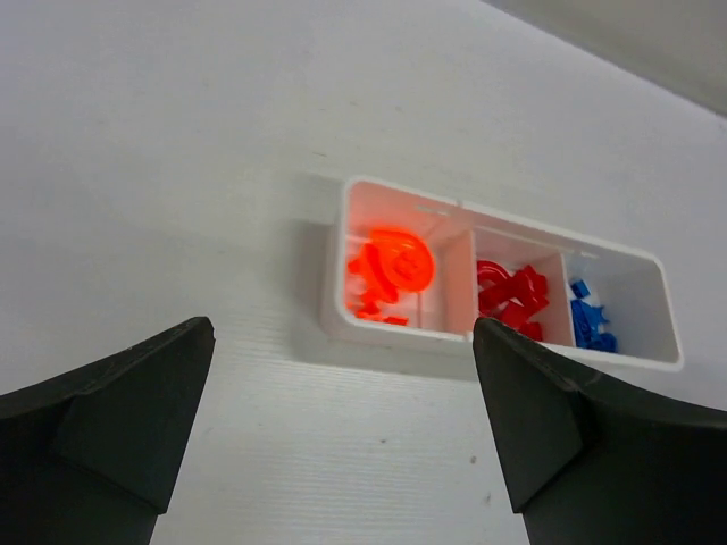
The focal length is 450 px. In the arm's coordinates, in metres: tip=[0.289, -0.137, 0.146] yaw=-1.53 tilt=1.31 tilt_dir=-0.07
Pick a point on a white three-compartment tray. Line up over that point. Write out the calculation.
White three-compartment tray: at (462, 232)
Spot straight below the gripper: (269, 391)
Gap right in the picture ≈ 0.126 m
Gap up in the picture ≈ 0.117 m
Picture right, in the arm's axes = (cos(yaw), sin(yaw)) = (cos(-1.53), sin(-1.53)) = (0.041, -0.999)
Picture up, in the arm's axes = (-sin(yaw), cos(yaw)) = (0.999, 0.041)
Move = gap right × picture right + gap up × picture up = 0.126 × (0.041, -0.999) + 0.117 × (0.999, 0.041) = (0.122, -0.121) m
Goal = tip + move = (0.289, -0.137) + (0.122, -0.121) = (0.411, -0.258) m
Distance to move = √(0.122² + (-0.121)²) = 0.172 m
Lined up before moving (within 0.02 m)? 0.172 ≥ 0.02, so no
